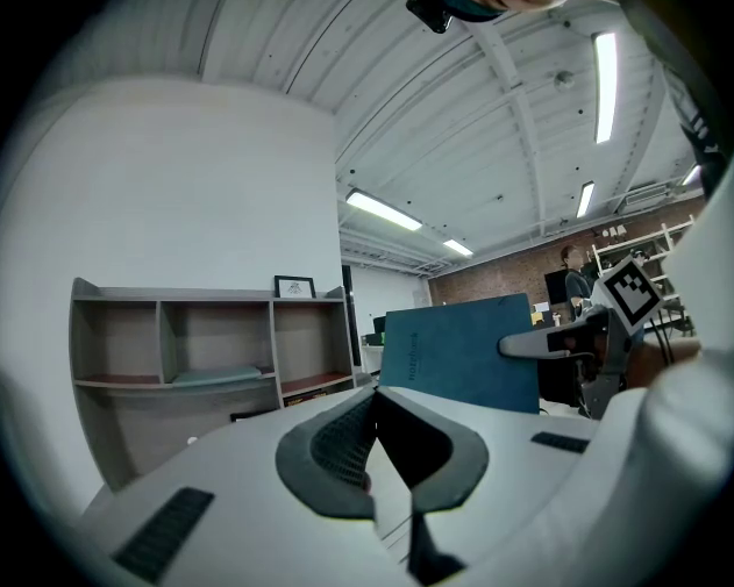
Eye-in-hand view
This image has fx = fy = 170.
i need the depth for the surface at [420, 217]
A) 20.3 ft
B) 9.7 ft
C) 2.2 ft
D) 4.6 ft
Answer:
B
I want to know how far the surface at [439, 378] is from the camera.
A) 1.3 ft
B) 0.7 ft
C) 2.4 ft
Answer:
B
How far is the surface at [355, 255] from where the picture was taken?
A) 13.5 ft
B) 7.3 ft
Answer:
A
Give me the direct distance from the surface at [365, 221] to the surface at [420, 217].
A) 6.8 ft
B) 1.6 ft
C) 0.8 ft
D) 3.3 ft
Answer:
D
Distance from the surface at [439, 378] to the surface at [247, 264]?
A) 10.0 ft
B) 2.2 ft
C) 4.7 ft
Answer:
B
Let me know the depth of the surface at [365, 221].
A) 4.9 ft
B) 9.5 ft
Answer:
B
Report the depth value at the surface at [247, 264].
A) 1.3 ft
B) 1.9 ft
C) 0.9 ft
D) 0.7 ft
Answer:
B
